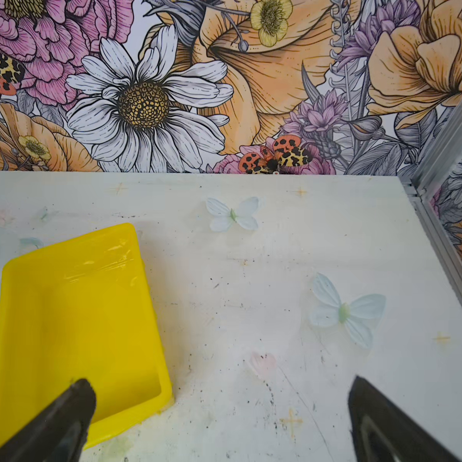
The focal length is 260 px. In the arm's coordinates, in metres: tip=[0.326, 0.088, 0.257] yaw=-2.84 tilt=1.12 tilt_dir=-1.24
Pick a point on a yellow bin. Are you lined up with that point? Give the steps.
Yellow bin: pixel (76, 328)
Where the gripper would land if lowered vertically: (229, 434)
Gap right in the picture ≈ -0.216 m
Gap up in the picture ≈ 0.121 m
Picture right, in the arm's axes = (cos(yaw), sin(yaw)) = (cos(-2.84), sin(-2.84)) = (-0.955, -0.297)
Picture up, in the arm's axes = (-sin(yaw), cos(yaw)) = (0.297, -0.955)
Move = gap right · picture right + gap up · picture up = -0.216 · (-0.955, -0.297) + 0.121 · (0.297, -0.955) = (0.242, -0.051) m
Target = tip + move = (0.326, 0.088) + (0.242, -0.051) = (0.568, 0.037) m
Distance to move = √(0.242² + (-0.051)²) = 0.247 m
Lined up (within 0.02 m)? 0.247 ≥ 0.02, so no
